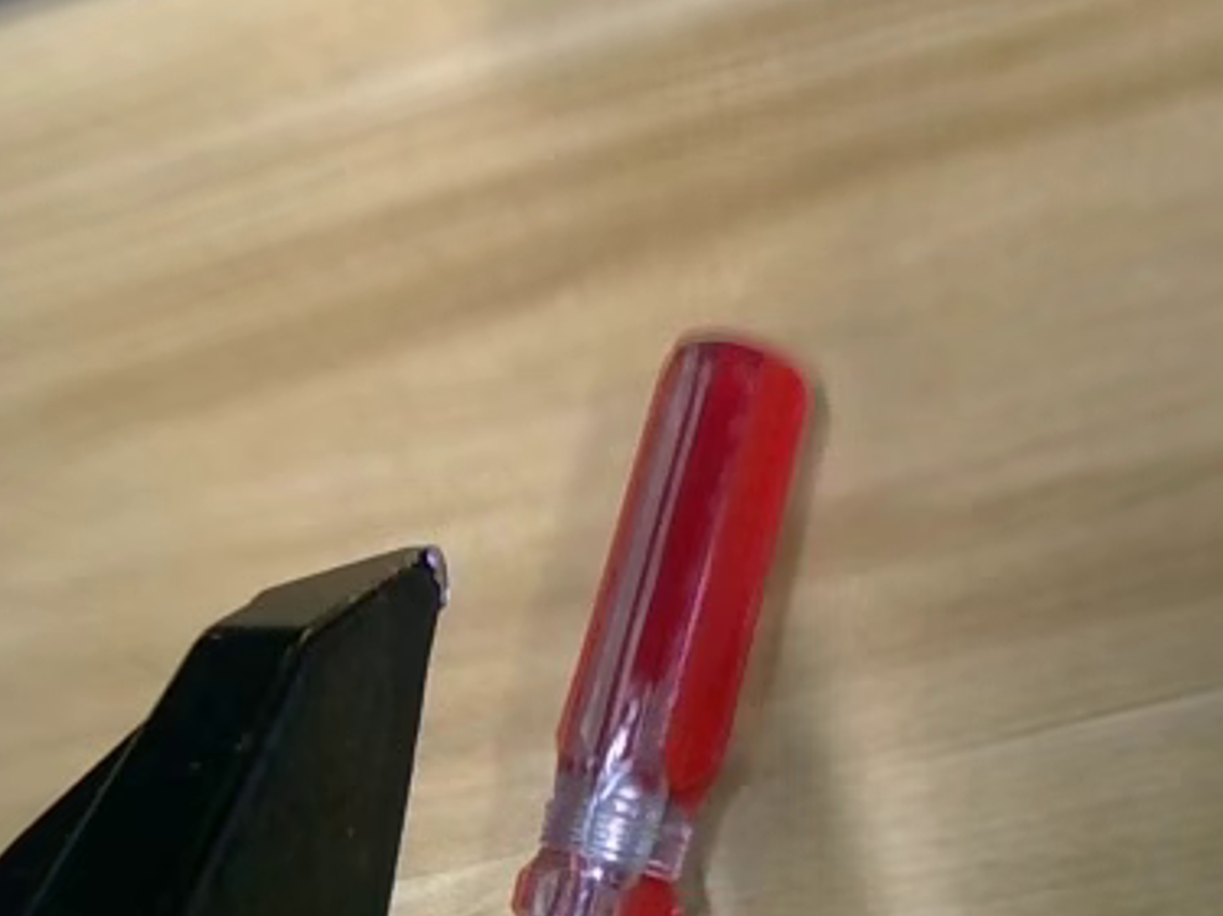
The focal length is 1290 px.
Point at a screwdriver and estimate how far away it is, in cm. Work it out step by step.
Position in the image: (693, 542)
Edges: (553, 789), (695, 825)
Span in pixels = sqrt((695 - 553)^2 + (825 - 789)^2) = 146 px
Real span ≈ 1.8 cm
Distance = focal length * real span / span in pixels = 1290 * 1.8 / 146 = 15.9 cm
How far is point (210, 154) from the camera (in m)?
0.217
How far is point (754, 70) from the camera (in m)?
0.204
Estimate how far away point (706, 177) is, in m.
0.199
